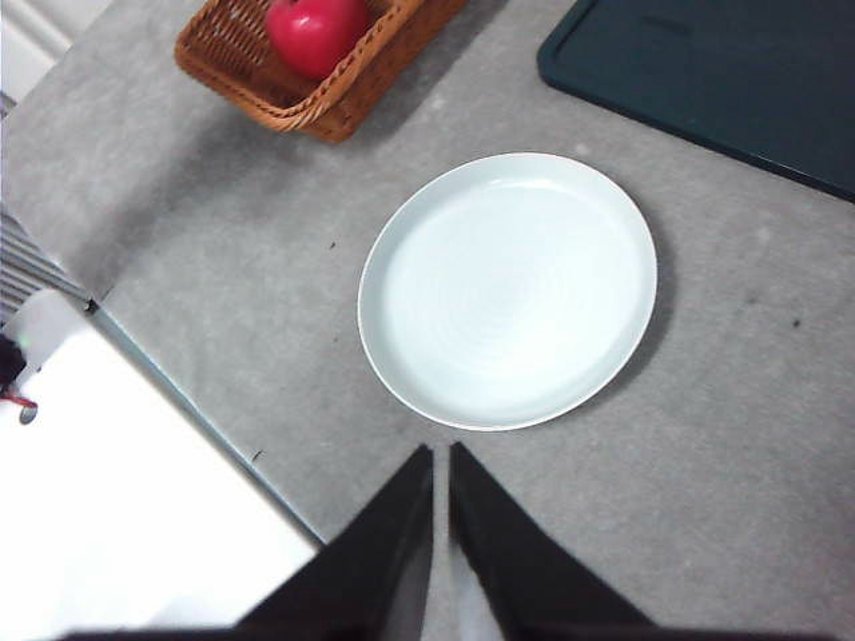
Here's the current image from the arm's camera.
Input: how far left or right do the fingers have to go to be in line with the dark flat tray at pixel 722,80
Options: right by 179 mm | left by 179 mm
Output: right by 179 mm
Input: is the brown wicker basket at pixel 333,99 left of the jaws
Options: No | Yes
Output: Yes
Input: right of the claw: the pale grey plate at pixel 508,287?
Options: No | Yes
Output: Yes
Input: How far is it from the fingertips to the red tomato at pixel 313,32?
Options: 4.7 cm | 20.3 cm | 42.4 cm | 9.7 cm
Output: 42.4 cm
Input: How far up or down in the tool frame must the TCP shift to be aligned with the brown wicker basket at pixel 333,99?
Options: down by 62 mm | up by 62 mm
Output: up by 62 mm
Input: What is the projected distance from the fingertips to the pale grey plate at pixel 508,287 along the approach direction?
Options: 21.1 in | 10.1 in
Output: 10.1 in
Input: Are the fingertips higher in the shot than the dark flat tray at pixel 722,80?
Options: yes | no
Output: no
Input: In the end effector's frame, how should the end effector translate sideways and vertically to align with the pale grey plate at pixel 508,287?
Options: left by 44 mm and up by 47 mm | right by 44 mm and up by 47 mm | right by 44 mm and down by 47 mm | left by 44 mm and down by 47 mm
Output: right by 44 mm and down by 47 mm
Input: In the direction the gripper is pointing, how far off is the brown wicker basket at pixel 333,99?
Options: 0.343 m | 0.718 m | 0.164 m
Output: 0.343 m
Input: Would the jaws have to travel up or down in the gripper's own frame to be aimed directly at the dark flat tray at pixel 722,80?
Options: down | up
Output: up
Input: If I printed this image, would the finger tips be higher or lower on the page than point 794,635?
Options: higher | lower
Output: higher
